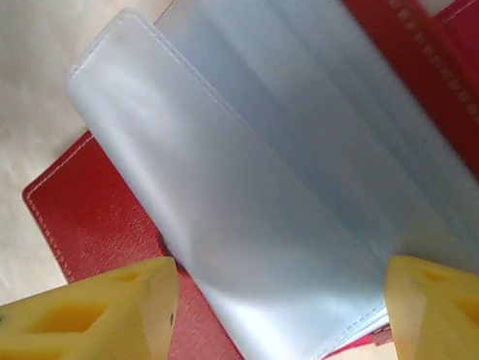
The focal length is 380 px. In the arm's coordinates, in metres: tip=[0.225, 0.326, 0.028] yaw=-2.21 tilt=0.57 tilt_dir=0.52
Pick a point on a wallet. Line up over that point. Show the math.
Wallet: pixel (303, 127)
Going straight down, the gripper lands at: (293, 264)
Offset right in the image ≈ 0.001 m
Offset up in the image ≈ 0.036 m
Image right, in the arm's axes = (cos(yaw), sin(yaw)) = (cos(-2.21), sin(-2.21)) = (-0.597, -0.803)
Image up, in the arm's axes = (-sin(yaw), cos(yaw)) = (0.803, -0.597)
Move = offset right × image right + offset up × image up = 0.001 × (-0.597, -0.803) + 0.036 × (0.803, -0.597) = (0.028, -0.022) m
Goal = tip + move = (0.225, 0.326) + (0.028, -0.022) = (0.253, 0.304) m
Distance to move = √(0.028² + (-0.022)²) = 0.036 m
Lined up to begin with (within 0.02 m)? 0.036 ≥ 0.02, so no
